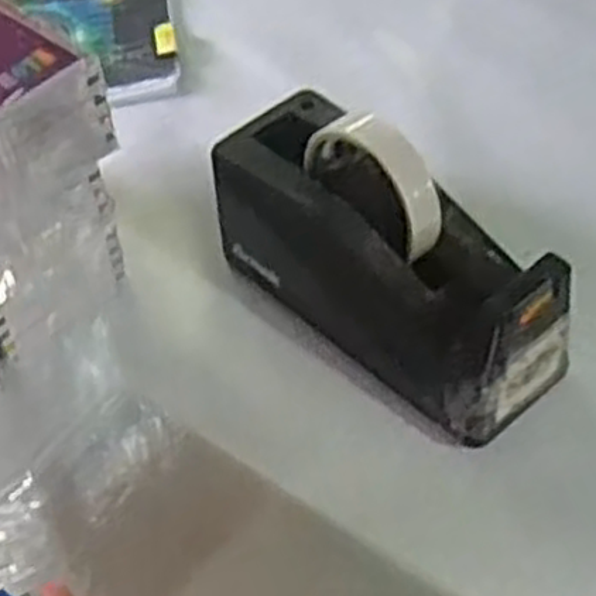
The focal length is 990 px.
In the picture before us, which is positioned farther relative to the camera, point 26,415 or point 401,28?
point 401,28

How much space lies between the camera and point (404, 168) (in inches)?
19.61

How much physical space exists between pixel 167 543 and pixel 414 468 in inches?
5.17

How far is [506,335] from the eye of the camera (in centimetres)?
46.6

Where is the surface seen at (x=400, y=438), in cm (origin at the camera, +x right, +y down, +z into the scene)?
(5.3, 7.4, 52.1)

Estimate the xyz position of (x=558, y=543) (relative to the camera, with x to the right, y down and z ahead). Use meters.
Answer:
(0.126, 0.119, 0.484)

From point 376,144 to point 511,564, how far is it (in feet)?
0.70

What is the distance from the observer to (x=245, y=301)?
23.30 inches

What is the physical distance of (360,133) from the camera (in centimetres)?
49.7

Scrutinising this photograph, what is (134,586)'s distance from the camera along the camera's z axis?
0.47 m

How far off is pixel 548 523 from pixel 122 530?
0.21m

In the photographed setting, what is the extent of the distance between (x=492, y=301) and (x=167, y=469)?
0.616ft

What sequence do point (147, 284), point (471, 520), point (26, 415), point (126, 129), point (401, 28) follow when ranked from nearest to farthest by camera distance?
point (471, 520) < point (26, 415) < point (147, 284) < point (126, 129) < point (401, 28)

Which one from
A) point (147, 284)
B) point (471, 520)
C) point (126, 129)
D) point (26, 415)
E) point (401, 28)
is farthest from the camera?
point (401, 28)

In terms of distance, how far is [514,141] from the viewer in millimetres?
663

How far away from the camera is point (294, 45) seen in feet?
2.58

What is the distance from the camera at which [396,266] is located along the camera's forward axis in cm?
49.9

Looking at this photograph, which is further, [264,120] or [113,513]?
[264,120]

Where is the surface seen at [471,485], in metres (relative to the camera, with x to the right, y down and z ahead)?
(0.087, 0.095, 0.503)

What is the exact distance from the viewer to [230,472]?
1.684ft

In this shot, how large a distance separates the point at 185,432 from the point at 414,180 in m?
0.18

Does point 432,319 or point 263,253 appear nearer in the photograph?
point 432,319

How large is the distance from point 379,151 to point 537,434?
0.543 feet
